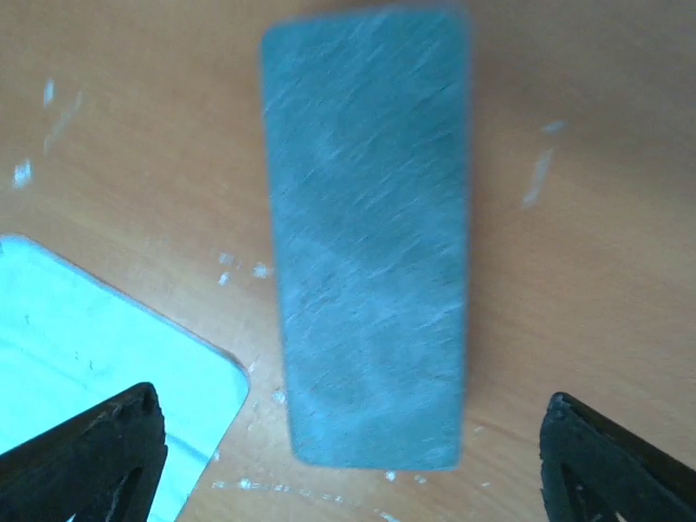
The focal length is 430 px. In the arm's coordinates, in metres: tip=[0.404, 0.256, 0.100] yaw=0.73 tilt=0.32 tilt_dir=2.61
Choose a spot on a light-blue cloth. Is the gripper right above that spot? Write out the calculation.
Light-blue cloth: pixel (78, 343)
Going straight down, the gripper lands at: (370, 323)
Offset right in the picture: about -0.142 m
Offset up in the picture: about -0.025 m
Picture right, in the arm's axes = (cos(yaw), sin(yaw)) = (cos(0.73), sin(0.73)) = (0.745, 0.667)
Picture up, in the arm's axes = (-sin(yaw), cos(yaw)) = (-0.667, 0.745)
Move = offset right * picture right + offset up * picture up = -0.142 * (0.745, 0.667) + (-0.025) * (-0.667, 0.745) = (-0.089, -0.113) m
Goal = tip + move = (0.404, 0.256) + (-0.089, -0.113) = (0.315, 0.143) m
Length of the move = sqrt((-0.089)^2 + (-0.113)^2) = 0.144 m
Lined up (within 0.02 m)? 0.144 >= 0.02, so no
